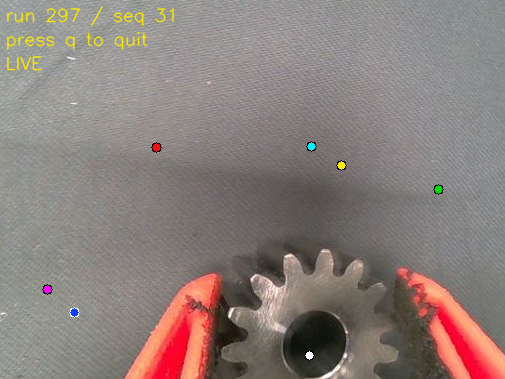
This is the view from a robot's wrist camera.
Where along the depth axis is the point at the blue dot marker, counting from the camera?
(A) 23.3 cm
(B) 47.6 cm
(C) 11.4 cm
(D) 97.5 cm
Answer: (C) 11.4 cm
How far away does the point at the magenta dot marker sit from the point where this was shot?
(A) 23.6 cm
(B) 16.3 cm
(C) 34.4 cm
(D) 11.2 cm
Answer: (D) 11.2 cm
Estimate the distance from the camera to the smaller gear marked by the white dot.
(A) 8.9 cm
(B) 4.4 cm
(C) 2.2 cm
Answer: (A) 8.9 cm
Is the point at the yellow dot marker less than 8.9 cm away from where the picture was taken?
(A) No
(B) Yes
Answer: (A) No
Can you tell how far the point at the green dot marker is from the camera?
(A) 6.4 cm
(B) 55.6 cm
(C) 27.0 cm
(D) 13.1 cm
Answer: (D) 13.1 cm
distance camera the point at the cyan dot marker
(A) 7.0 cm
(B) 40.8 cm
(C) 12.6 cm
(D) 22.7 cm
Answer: (C) 12.6 cm
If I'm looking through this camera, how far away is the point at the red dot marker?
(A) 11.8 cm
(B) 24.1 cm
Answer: (A) 11.8 cm
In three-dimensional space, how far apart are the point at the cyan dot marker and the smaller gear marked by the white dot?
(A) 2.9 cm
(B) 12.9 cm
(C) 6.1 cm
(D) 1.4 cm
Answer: (C) 6.1 cm
